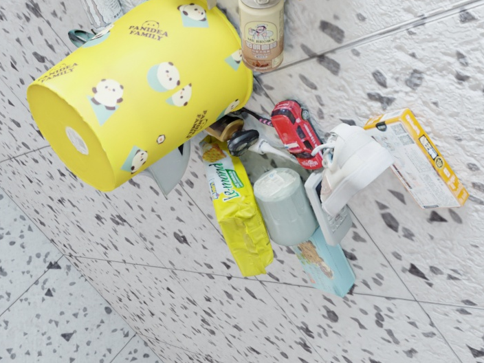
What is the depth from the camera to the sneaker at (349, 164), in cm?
88.8
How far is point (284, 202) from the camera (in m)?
0.991
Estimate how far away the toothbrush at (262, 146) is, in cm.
108.0
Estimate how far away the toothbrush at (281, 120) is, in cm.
101.4
